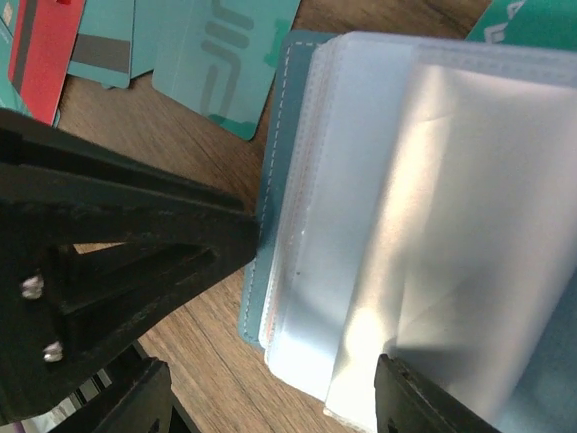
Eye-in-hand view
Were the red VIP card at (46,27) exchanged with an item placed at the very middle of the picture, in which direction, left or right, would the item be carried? left
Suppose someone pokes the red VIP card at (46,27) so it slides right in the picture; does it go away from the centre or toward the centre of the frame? toward the centre
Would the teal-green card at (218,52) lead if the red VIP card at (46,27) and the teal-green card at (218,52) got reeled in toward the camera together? yes
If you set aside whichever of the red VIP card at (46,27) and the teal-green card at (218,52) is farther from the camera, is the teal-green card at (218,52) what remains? yes
